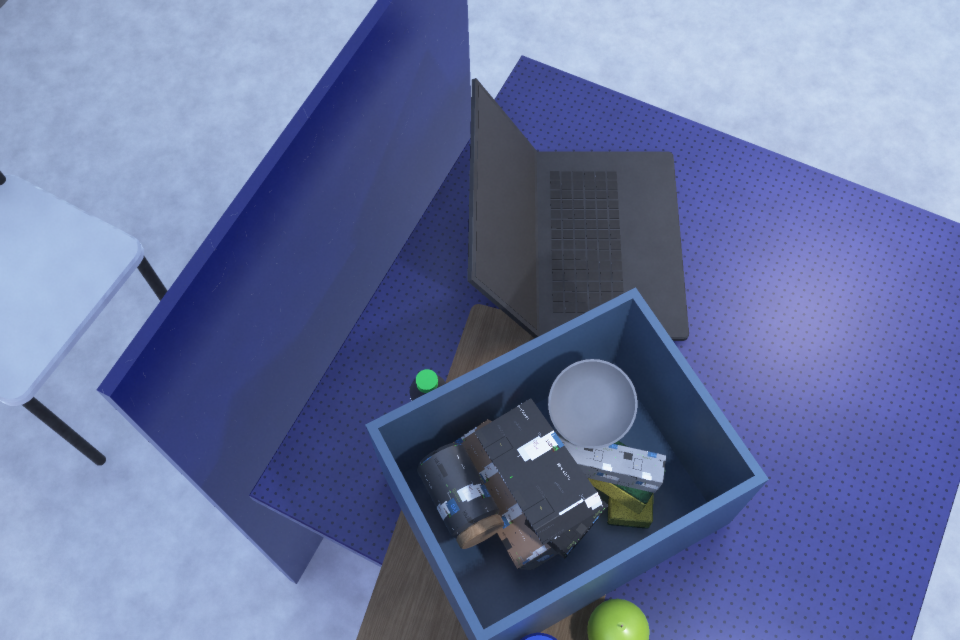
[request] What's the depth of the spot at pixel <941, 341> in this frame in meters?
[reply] 1.49m
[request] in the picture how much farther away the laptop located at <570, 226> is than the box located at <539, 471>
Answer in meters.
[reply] 0.39m
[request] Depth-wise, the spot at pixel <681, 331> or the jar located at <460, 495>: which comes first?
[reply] the jar located at <460, 495>
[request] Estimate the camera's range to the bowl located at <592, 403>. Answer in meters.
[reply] 1.30m
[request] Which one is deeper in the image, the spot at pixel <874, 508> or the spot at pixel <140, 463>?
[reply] the spot at pixel <140, 463>
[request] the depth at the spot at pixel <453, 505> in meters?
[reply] 1.26m
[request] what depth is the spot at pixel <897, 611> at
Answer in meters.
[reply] 1.32m
